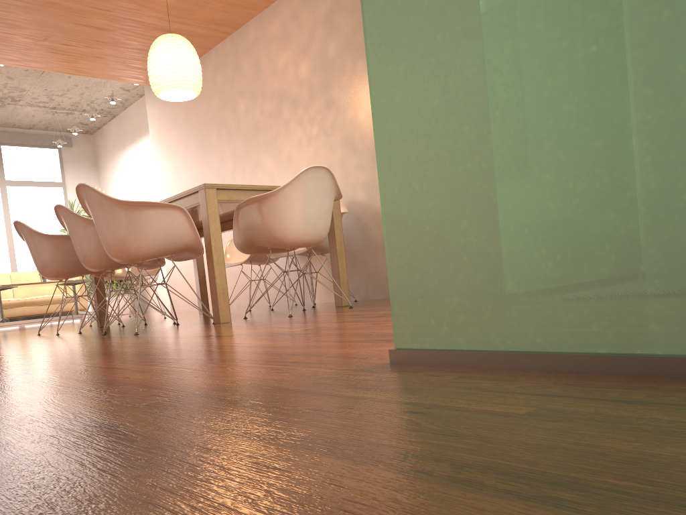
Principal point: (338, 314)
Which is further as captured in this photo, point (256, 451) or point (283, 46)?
point (283, 46)

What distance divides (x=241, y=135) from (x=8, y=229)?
616 centimetres

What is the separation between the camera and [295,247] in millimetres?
3608

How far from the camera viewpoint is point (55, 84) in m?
8.45

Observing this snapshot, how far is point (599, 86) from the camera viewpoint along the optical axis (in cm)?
81

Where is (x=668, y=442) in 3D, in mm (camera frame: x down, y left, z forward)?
(112, -289, 517)

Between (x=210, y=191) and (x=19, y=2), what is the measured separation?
10.4 ft

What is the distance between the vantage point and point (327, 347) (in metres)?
1.59

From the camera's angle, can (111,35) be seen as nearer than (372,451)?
No

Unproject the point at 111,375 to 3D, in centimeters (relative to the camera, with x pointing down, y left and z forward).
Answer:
(15, 55, 144)

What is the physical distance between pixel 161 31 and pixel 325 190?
344cm

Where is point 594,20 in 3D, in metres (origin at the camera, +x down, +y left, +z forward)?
(-0.40, -0.35, 0.81)

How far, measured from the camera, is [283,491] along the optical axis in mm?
494

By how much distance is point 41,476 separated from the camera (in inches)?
24.3

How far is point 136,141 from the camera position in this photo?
31.8 feet

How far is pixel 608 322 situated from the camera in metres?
0.84

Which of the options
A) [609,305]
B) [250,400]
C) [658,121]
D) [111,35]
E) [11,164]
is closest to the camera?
[658,121]

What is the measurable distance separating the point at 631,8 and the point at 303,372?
2.59 ft

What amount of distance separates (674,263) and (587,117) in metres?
0.24

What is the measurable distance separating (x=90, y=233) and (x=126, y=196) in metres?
6.94

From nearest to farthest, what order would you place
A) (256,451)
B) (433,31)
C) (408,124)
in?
(256,451), (433,31), (408,124)

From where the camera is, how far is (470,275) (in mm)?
1012

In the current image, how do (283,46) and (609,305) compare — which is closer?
(609,305)
